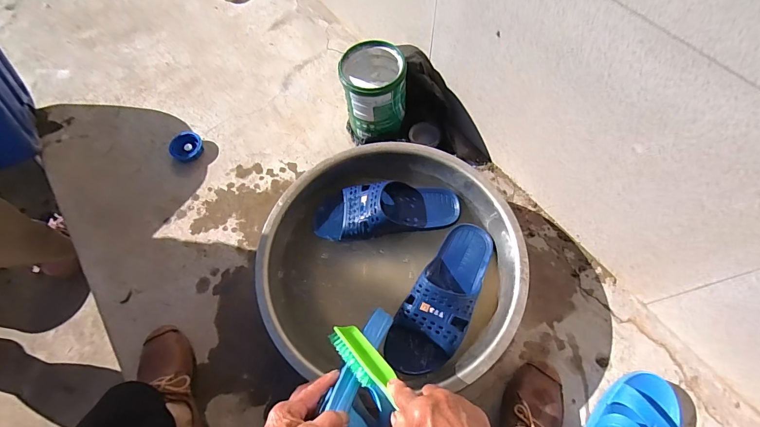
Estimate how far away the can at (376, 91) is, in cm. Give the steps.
Endpoints: (368, 40), (368, 140)
Physical size ≈ 21.1 cm
Size in the image = 140 − 40 = 100 px
Focal length ≈ 350 px
Depth = focal length × physical size / size in the image = 350 × 21.1 / 100 = 73.9 cm
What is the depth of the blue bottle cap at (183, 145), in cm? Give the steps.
Endpoints: (168, 147), (203, 147)
Physical size ≈ 8.0 cm
Size in the image = 203 − 168 = 35 px
Depth = focal length × physical size / size in the image = 350 × 8.0 / 35 = 80.0 cm
